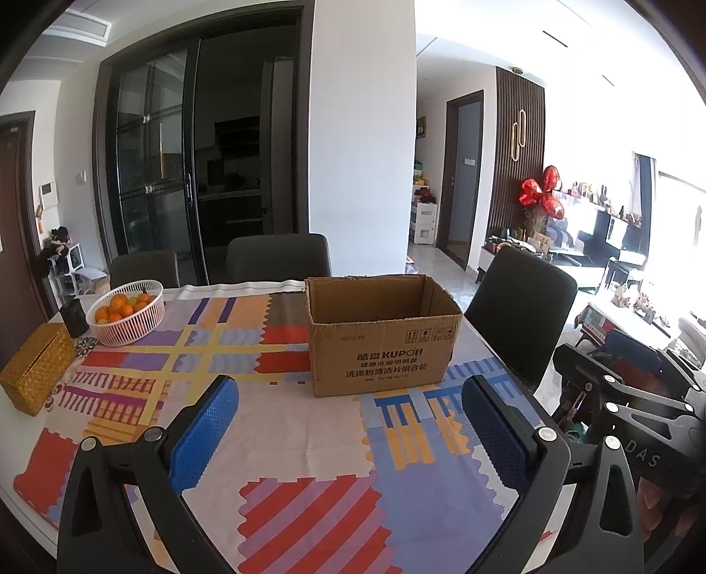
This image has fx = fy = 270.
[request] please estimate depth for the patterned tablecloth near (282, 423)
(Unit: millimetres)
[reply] 381 millimetres
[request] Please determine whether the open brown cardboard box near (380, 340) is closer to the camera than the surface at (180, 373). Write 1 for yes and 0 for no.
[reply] 1
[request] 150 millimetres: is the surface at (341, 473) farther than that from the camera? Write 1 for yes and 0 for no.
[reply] 1
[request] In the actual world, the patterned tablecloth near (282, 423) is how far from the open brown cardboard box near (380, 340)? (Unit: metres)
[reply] 0.199 metres
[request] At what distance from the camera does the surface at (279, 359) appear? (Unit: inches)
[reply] 20.3 inches
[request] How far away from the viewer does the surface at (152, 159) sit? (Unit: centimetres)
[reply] 125.1 centimetres
